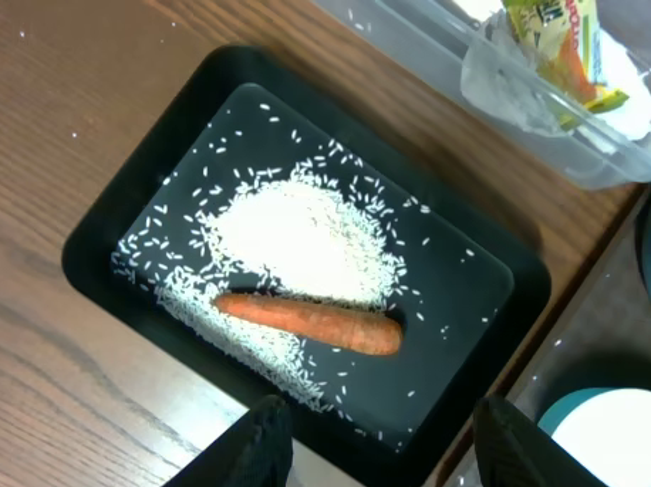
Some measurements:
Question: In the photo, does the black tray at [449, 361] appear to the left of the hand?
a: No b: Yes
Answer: a

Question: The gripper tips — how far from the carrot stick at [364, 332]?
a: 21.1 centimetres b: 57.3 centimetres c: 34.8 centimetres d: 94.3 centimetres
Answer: a

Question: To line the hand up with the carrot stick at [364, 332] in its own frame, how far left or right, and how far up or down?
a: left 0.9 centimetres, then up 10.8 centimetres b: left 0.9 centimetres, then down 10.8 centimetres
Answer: b

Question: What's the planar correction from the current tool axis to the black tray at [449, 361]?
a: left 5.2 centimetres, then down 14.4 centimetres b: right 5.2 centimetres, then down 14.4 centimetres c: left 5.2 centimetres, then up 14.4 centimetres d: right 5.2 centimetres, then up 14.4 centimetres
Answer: b

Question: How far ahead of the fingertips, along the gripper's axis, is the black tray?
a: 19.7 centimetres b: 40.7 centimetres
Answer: a

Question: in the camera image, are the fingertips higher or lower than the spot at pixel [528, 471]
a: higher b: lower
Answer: a

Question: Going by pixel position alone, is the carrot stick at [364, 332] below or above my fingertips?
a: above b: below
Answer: a

